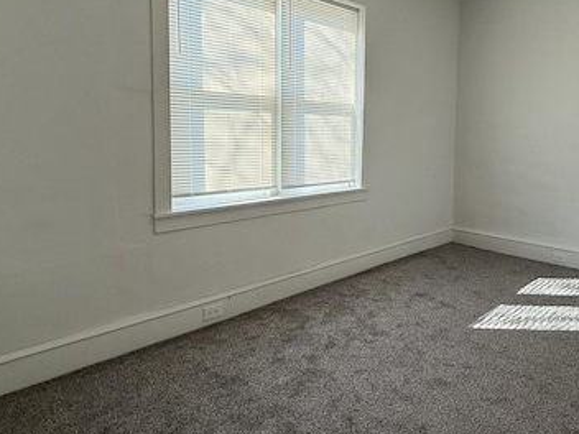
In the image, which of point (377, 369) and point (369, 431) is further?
point (377, 369)

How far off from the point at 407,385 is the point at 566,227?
2675 millimetres

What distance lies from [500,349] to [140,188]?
2.21 m

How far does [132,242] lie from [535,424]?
2.15m

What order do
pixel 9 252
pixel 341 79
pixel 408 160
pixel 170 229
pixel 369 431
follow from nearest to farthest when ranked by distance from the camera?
pixel 369 431 → pixel 9 252 → pixel 170 229 → pixel 341 79 → pixel 408 160

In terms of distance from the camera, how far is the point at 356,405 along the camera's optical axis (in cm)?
206

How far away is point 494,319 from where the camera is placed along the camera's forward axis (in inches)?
112

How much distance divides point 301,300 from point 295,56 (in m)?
1.78

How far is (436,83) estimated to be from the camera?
4.22m

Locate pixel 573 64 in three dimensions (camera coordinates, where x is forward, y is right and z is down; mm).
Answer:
(3546, 2565, -1372)

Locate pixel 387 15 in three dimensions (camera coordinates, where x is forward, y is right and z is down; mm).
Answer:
(3634, 874, -1792)

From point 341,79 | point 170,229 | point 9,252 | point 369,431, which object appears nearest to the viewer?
point 369,431

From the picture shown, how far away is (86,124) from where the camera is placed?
7.60ft

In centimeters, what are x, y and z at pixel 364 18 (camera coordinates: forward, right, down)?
(347, 64, -167)

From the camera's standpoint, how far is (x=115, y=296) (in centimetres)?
257

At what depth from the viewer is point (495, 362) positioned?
2.34 meters

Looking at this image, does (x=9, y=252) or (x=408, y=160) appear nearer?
(x=9, y=252)

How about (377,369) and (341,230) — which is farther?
(341,230)

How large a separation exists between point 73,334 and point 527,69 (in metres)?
4.16

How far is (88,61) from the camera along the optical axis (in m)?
2.26

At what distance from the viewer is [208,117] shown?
2772 millimetres

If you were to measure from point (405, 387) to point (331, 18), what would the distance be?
2655 millimetres

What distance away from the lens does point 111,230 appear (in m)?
2.49
